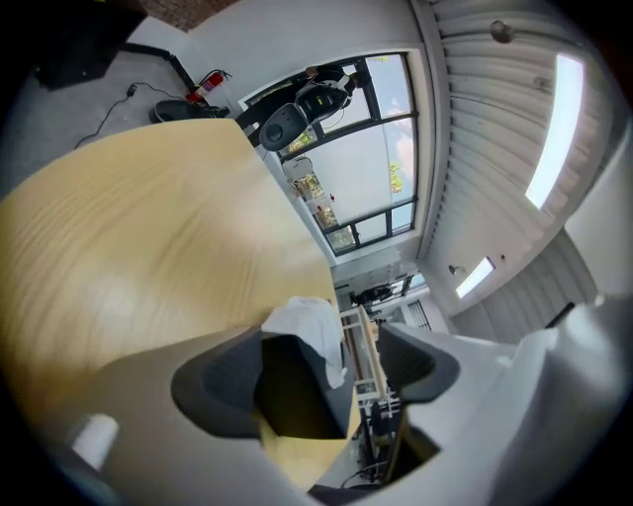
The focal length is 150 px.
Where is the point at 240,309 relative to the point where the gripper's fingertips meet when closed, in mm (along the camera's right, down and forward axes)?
(-87, 4, 25)

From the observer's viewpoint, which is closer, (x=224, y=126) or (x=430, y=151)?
(x=224, y=126)

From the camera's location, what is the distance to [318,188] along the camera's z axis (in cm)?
235.5

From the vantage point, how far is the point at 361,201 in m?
2.655

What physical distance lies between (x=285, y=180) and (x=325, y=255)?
6.116 ft

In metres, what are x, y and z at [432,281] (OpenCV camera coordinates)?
(3.010, 0.743, 3.381)

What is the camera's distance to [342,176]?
7.388 ft

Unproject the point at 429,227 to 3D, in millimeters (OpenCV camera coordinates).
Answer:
(2474, -575, 2882)

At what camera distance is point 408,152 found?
2008mm

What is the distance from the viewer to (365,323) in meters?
1.481

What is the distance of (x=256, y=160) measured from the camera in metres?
0.322

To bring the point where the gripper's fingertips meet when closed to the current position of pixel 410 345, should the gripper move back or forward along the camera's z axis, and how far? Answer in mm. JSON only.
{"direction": "back", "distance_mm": 59}

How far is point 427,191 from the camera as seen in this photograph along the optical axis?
2.252 metres

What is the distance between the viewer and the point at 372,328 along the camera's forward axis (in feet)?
6.121

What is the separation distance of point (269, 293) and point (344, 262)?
11.216 ft

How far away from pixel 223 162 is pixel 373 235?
3538mm

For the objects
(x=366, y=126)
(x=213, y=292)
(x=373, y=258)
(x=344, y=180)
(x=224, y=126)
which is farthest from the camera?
(x=373, y=258)

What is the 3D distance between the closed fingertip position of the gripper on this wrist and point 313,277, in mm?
304

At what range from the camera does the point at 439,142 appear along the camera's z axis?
4.910 feet

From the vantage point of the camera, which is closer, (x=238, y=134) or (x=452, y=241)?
(x=238, y=134)

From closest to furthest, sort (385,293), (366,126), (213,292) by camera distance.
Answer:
(213,292) → (366,126) → (385,293)

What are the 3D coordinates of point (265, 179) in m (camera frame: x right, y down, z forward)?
(-0.134, -0.185, 0.338)

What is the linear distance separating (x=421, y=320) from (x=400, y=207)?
4.758 metres

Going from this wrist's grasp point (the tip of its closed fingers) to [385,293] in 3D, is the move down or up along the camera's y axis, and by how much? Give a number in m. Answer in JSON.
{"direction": "down", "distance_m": 1.133}

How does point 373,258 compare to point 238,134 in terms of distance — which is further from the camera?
point 373,258

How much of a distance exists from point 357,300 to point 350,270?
1.613 metres

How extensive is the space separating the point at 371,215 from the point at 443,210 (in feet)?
4.813
